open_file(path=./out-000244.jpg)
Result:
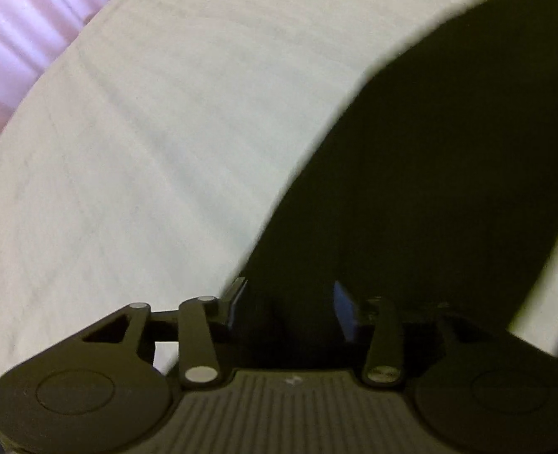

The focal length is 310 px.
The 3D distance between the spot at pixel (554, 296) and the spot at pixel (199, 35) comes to 47cm.
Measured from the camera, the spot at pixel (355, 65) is 25cm away.
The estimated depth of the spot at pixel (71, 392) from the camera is 5cm.
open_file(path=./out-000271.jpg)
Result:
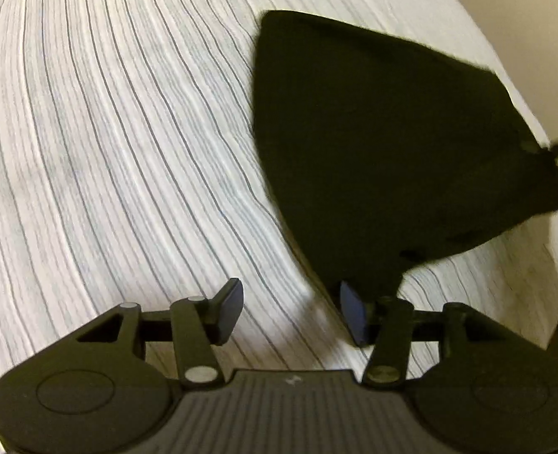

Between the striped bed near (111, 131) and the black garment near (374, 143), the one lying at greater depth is the black garment.
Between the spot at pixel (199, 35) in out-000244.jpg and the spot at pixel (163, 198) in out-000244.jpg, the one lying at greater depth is the spot at pixel (199, 35) in out-000244.jpg.
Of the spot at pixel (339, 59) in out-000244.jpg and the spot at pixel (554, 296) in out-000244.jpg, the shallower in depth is the spot at pixel (554, 296) in out-000244.jpg.
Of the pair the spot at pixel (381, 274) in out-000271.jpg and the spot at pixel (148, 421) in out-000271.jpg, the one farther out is the spot at pixel (381, 274) in out-000271.jpg.
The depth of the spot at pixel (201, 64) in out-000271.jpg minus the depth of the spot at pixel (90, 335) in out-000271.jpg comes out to 14cm.
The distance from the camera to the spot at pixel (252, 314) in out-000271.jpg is 18cm.
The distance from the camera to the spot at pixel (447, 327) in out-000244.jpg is 8cm.
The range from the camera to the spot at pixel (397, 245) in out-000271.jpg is 21cm.
